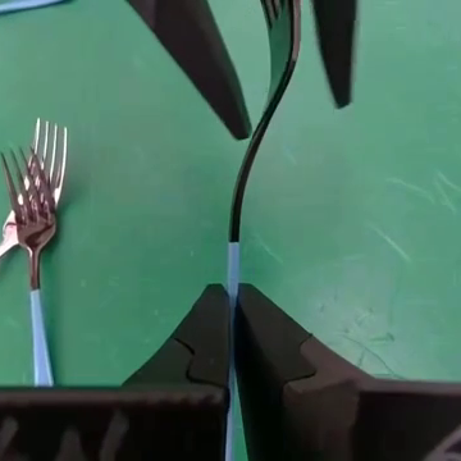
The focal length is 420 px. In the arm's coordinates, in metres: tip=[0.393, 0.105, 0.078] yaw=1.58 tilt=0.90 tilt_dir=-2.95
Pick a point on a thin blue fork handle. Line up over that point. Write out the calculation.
Thin blue fork handle: at (42, 366)
Spot straight below the gripper: (248, 364)
Gap right in the image ~ -0.090 m
Gap up in the image ~ 0.001 m
Image right, in the arm's axes = (cos(yaw), sin(yaw)) = (cos(1.58), sin(1.58)) = (-0.009, 1.000)
Image up, in the arm's axes = (-sin(yaw), cos(yaw)) = (-1.000, -0.009)
Move = gap right * image right + gap up * image up = -0.090 * (-0.009, 1.000) + 0.001 * (-1.000, -0.009) = (0.000, -0.090) m
Goal = tip + move = (0.393, 0.105) + (0.000, -0.090) = (0.393, 0.015) m
Length of the move = sqrt(0.000**2 + (-0.090)**2) = 0.090 m
Lined up before moving (within 0.02 m)? 0.090 >= 0.02, so no
